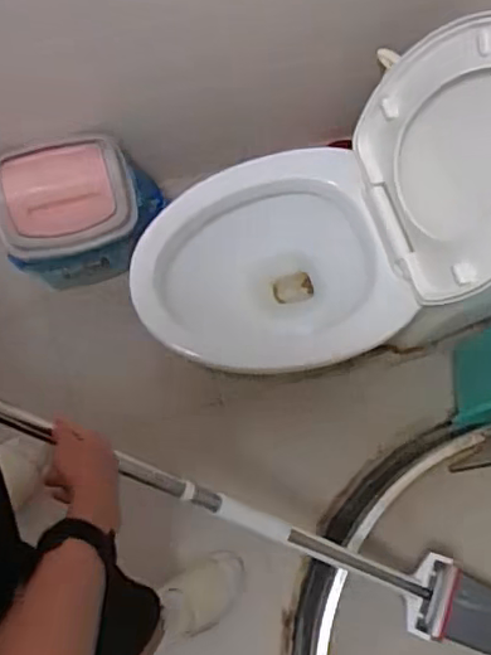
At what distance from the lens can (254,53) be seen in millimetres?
1288

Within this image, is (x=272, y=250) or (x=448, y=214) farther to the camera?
(x=272, y=250)

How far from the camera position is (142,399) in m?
1.517

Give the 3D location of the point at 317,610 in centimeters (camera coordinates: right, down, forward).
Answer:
(14.4, 55.8, 140.5)

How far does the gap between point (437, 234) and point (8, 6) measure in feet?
2.595

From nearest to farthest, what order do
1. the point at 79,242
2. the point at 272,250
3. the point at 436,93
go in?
the point at 436,93
the point at 79,242
the point at 272,250

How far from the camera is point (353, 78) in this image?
1.348 m

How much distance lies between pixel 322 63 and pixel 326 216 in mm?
295

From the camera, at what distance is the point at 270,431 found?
149.2 centimetres

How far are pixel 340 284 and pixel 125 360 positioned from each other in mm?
495

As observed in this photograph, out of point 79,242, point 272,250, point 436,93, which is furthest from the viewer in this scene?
point 272,250

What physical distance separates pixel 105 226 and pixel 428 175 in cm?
58.3

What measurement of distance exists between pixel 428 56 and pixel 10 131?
32.94 inches

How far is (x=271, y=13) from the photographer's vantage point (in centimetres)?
119.8

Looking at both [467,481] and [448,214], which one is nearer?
[448,214]

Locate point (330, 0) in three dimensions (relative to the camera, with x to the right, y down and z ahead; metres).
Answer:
(0.144, -0.553, 1.167)

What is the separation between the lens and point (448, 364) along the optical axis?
1.485m

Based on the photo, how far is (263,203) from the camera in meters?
1.424

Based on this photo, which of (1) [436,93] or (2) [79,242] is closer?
(1) [436,93]

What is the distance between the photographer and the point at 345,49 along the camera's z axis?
50.28 inches

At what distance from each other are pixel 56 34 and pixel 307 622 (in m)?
1.197

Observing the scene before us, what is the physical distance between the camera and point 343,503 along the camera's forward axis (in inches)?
56.18

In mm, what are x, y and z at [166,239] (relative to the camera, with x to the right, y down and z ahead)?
(-136, -152, 1216)
